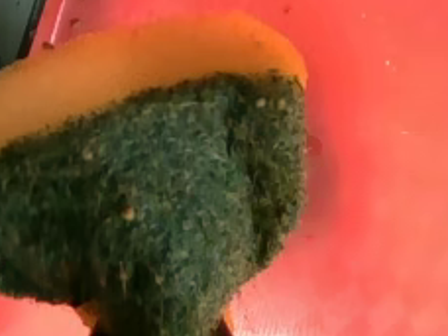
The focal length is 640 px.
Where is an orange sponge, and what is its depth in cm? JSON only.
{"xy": [124, 191], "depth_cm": 7.5}
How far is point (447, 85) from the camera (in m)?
0.17
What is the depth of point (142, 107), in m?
0.08
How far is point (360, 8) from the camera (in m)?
0.16
